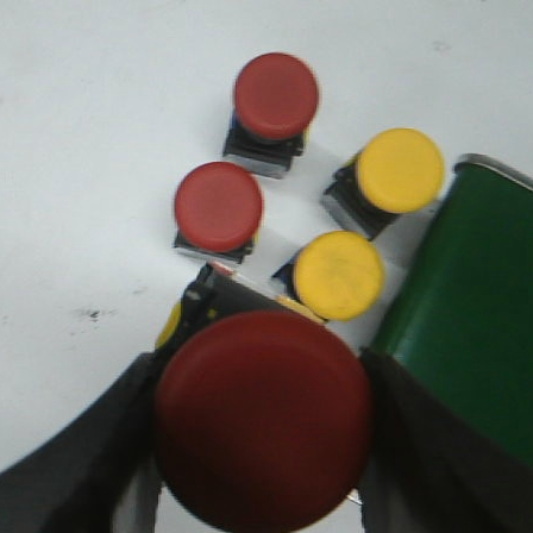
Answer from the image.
**Question:** To pick up the red button at (x=276, y=86), how wide is it across?
**Answer:** 36mm

**Question:** How much is the distance from the yellow button at (x=400, y=165) to the red button at (x=276, y=86)?
**Answer:** 63mm

**Question:** Looking at the yellow button at (x=400, y=165), how wide is it?
**Answer:** 37mm

